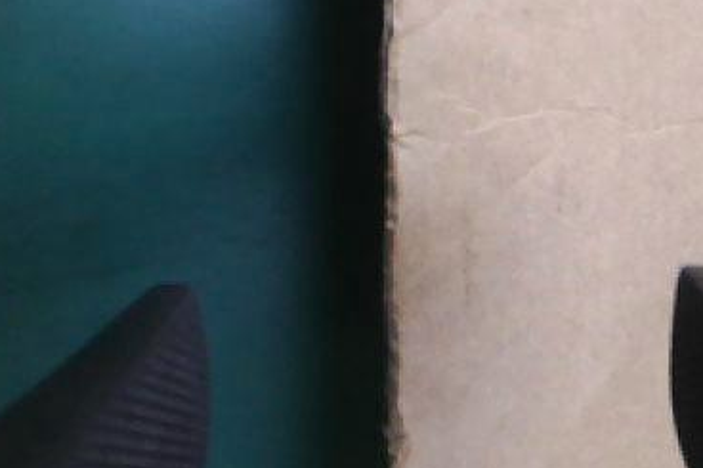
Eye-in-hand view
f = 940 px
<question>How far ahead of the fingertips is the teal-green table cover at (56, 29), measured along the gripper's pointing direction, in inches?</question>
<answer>1.2 inches</answer>
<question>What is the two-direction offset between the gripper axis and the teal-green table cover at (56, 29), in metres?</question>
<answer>Left 0.055 metres, then up 0.033 metres</answer>
